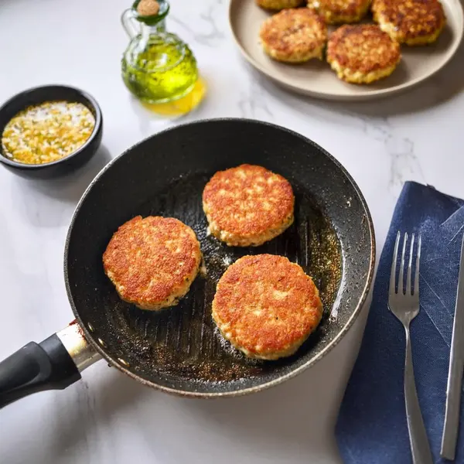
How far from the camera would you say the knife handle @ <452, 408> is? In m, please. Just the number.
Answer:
0.585
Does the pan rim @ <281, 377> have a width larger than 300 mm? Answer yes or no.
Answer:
No
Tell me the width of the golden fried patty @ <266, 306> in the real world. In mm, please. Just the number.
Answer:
83
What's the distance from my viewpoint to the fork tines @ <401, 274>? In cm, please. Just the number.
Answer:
65.1
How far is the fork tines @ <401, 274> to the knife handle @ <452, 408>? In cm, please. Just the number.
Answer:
11.9
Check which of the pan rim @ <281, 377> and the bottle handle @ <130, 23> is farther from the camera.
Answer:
bottle handle
